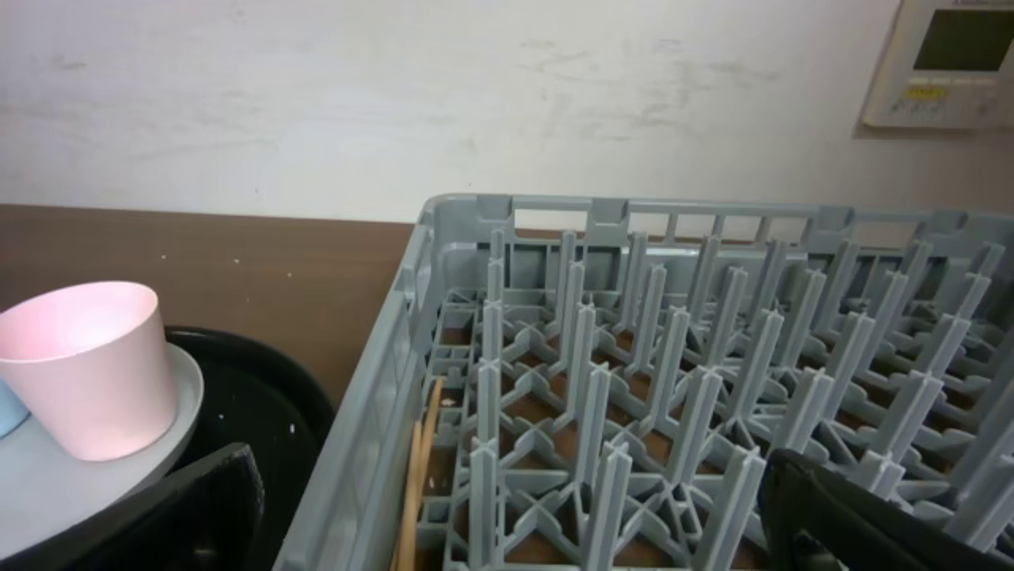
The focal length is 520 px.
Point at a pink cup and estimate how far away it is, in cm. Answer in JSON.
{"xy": [86, 373], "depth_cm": 25.6}
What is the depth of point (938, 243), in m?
0.430
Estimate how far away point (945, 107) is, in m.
0.523
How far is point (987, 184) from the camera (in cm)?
56.6
